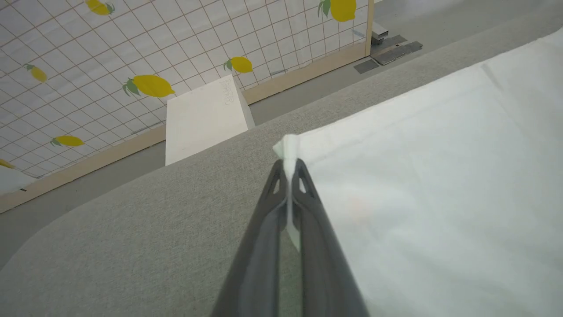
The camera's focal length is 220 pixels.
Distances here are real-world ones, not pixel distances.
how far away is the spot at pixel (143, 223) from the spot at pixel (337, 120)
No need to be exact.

20 centimetres

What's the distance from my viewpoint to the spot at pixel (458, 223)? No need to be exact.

13 centimetres

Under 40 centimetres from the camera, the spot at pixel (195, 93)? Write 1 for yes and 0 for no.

0

